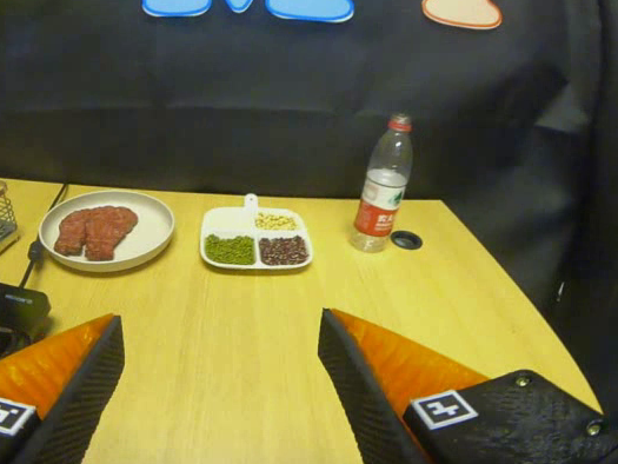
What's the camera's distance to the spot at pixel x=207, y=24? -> 51.9 cm
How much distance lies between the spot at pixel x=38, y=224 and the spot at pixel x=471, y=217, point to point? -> 85.6 cm
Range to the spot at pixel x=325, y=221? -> 66.1 cm
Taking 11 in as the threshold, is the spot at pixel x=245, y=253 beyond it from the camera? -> Yes
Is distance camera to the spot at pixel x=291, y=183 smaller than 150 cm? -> Yes
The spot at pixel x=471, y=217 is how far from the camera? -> 80.5 cm
